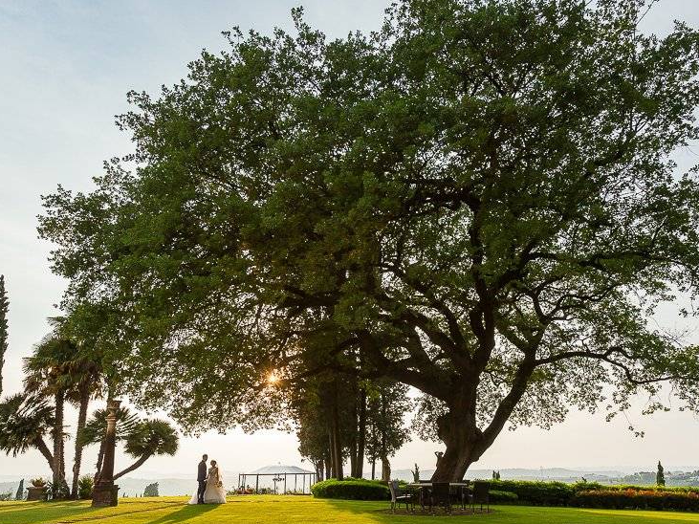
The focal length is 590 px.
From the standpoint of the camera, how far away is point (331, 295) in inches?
776

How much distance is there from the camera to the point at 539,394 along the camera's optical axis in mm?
25701

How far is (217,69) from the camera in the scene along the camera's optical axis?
18623 millimetres

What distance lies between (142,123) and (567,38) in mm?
14273

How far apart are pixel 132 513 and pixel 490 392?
1552 centimetres

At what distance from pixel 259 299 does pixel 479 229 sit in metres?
6.79

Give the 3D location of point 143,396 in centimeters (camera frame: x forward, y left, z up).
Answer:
(2084, 720, -470)

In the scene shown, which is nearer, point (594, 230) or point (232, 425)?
point (594, 230)

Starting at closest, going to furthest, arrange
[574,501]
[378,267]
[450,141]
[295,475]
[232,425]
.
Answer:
1. [450,141]
2. [378,267]
3. [232,425]
4. [574,501]
5. [295,475]

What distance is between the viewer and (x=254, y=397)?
74.8 ft

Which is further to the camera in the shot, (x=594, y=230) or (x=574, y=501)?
(x=574, y=501)

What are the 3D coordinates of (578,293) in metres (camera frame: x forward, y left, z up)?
(20.51, -7.90, -1.07)

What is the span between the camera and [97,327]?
17.8 meters

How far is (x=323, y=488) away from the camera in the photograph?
95.2 ft

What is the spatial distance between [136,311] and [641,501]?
1041 inches

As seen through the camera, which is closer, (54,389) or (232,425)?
(232,425)

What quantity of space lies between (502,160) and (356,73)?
5214mm

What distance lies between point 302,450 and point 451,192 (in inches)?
1292

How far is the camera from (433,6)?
56.1ft

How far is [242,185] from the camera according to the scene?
1846cm

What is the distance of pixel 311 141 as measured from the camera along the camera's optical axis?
15.6m

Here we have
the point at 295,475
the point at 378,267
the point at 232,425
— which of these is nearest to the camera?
the point at 378,267

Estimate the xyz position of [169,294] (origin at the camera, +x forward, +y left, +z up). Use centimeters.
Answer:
(1631, 494, -90)
